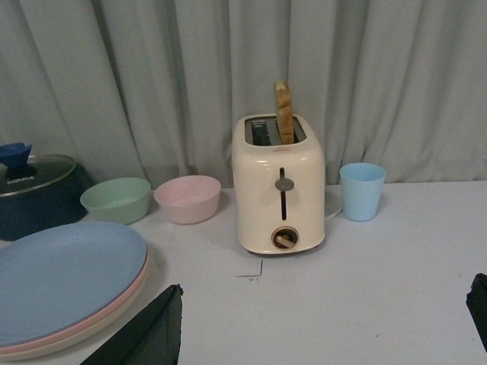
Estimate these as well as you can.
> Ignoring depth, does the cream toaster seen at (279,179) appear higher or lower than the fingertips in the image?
higher
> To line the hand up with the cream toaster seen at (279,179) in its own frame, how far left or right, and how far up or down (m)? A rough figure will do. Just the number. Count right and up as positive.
[-0.01, -0.12]
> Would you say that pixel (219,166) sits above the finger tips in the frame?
yes
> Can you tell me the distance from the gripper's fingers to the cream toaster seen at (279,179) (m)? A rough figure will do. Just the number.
0.35
